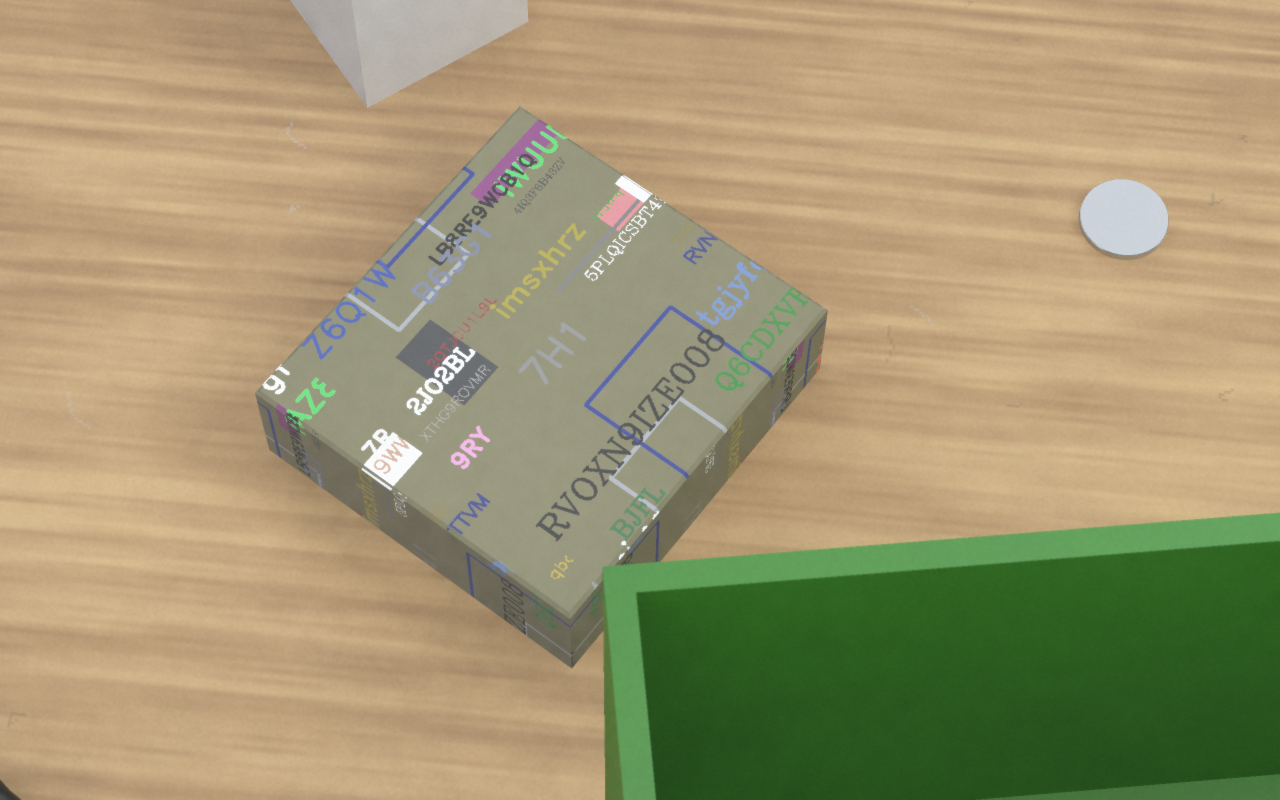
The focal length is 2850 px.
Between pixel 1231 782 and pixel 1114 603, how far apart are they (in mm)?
103

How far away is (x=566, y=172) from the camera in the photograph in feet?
1.902

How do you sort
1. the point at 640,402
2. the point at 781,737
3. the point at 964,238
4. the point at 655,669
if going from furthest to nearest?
the point at 964,238 > the point at 640,402 > the point at 781,737 > the point at 655,669

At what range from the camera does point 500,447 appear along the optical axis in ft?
1.811

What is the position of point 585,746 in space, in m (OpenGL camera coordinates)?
(-0.011, -0.067, -0.554)

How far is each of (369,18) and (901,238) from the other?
0.121 metres

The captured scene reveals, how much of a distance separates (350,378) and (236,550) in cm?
4.4

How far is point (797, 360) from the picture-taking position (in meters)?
0.570

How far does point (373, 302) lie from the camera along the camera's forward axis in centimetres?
56.6

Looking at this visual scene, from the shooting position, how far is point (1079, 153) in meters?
0.615

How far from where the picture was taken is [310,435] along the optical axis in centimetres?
55.5

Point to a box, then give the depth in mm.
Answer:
[542,380], 559 mm

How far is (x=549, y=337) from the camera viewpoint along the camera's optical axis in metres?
0.563

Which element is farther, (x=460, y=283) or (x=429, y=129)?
(x=429, y=129)

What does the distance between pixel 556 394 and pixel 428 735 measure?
71 mm

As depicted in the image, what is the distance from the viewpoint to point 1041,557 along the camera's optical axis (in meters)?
0.442

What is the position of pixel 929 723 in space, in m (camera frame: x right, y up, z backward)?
(0.051, -0.057, -0.505)
